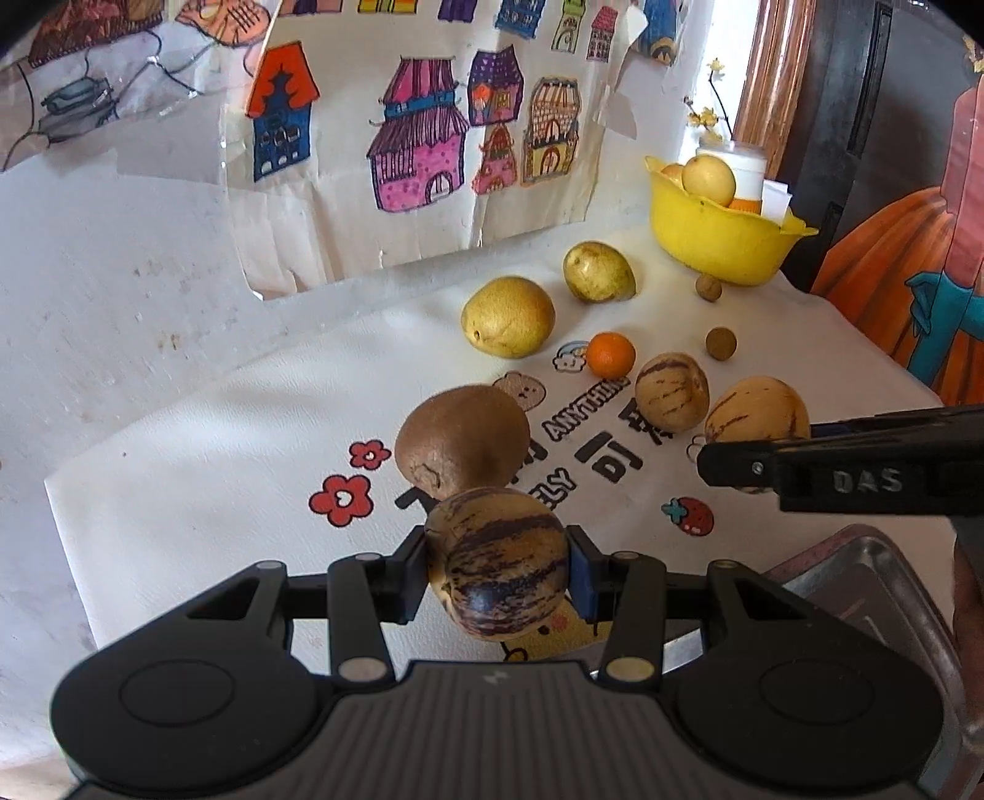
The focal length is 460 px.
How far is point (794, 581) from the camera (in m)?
0.185
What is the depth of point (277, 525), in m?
0.194
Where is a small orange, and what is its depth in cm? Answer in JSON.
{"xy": [609, 357], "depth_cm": 29.1}
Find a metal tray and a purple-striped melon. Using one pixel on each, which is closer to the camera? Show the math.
Metal tray: at (855, 573), depth: about 20.1 cm
Purple-striped melon: at (497, 545), depth: about 11.8 cm
Comparison: 11.8 < 20.1
Answer: purple-striped melon
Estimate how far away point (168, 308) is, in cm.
21.0
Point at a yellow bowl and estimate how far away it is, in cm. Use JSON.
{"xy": [743, 248], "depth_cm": 40.2}
